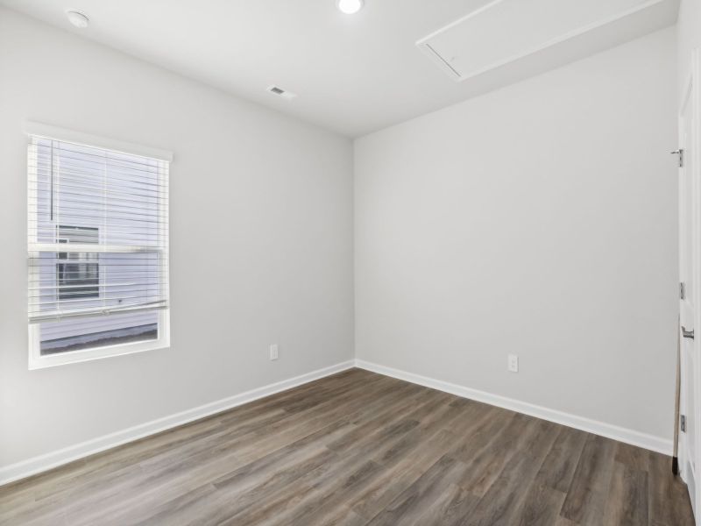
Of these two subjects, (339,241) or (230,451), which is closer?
(230,451)

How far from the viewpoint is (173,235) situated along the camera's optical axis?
2707 millimetres

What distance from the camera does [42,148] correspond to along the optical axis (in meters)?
2.15

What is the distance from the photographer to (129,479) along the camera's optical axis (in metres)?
2.05

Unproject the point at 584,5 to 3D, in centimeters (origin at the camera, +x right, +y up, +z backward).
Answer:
(135, 148, -201)

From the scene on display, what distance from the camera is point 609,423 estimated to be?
246cm

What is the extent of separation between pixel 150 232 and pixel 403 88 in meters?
2.36

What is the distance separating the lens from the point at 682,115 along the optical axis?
195 centimetres

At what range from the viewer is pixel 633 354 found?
7.75 feet

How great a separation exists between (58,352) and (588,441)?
3568mm

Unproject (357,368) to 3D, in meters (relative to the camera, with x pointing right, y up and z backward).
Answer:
(0.08, -1.24, -4.11)

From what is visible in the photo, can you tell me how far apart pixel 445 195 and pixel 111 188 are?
2743 mm

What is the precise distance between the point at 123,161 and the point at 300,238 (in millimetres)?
1645

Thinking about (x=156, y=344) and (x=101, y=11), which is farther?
(x=156, y=344)

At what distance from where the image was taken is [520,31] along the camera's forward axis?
223 centimetres

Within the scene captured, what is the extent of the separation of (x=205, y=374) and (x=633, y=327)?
10.4 ft

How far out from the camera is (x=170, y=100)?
2.68 meters

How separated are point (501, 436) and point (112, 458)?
2.63 m

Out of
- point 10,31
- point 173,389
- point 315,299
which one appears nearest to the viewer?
point 10,31

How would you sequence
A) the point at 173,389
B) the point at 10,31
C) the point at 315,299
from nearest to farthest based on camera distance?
the point at 10,31, the point at 173,389, the point at 315,299

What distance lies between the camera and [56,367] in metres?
2.17

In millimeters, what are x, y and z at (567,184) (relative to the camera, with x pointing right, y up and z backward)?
(1625, 587, -2615)

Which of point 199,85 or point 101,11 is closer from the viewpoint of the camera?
point 101,11
